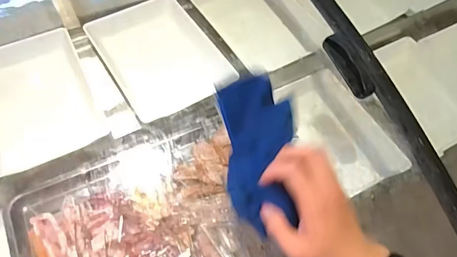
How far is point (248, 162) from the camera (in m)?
0.402
